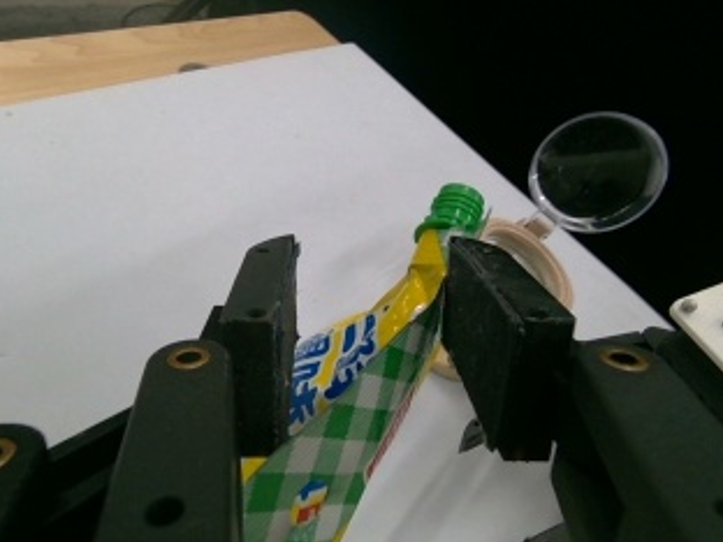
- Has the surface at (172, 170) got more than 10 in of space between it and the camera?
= Yes
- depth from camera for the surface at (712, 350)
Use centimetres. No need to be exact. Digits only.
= 21
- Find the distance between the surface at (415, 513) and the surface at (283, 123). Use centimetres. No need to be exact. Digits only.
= 34
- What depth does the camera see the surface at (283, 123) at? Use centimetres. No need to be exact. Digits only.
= 46
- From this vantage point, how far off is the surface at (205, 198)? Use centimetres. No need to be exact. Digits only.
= 36
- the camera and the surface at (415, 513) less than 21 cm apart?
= No
